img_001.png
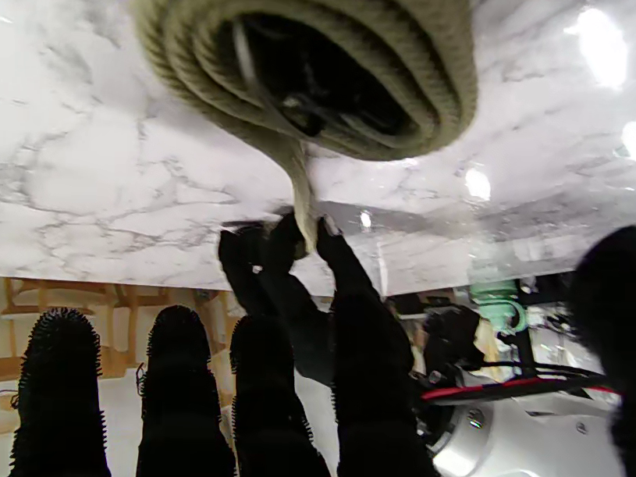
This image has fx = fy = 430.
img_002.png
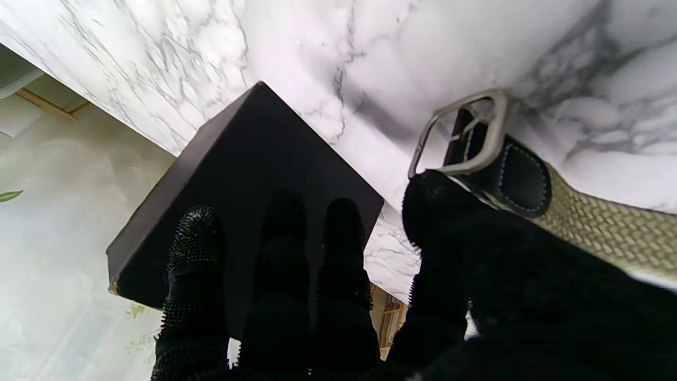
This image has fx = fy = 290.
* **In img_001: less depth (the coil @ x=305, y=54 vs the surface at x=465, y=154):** The coil @ x=305, y=54
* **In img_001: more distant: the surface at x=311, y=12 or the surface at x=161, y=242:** The surface at x=161, y=242
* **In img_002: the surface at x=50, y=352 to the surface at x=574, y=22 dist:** 63cm
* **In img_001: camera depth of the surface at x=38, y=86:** 14cm
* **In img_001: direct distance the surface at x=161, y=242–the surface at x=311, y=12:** 30cm
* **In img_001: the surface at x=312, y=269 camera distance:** 58cm
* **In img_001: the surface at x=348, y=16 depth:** 11cm
